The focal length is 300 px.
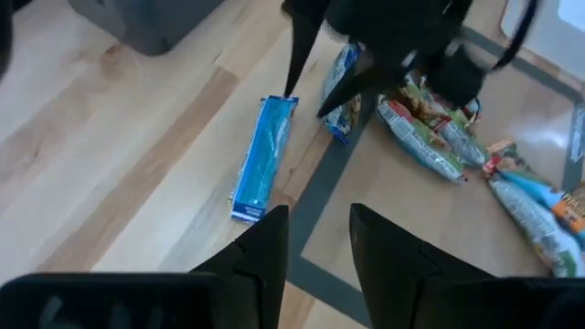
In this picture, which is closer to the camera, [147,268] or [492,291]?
[492,291]

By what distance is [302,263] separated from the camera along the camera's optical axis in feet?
0.891

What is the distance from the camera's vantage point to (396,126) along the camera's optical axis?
31.4cm

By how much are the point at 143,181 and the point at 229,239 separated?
96 mm

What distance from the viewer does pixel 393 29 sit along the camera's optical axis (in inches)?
5.63

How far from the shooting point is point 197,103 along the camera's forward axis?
305 mm

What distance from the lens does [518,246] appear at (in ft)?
1.047

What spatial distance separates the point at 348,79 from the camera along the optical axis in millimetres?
229

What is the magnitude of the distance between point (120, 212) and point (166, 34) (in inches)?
7.03

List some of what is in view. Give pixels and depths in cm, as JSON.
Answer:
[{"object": "blue bar", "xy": [260, 156], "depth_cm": 27.5}]

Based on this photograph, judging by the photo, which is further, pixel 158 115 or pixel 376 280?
pixel 158 115

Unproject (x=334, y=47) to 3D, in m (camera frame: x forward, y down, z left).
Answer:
(0.363, -0.148, -0.049)

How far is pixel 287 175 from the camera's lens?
0.974ft

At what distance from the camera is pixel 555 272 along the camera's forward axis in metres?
0.290

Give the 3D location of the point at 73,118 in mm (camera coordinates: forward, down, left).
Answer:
(276, -47, 208)

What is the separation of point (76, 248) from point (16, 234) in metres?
0.046

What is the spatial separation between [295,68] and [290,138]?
0.302ft

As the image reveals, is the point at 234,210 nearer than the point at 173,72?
Yes
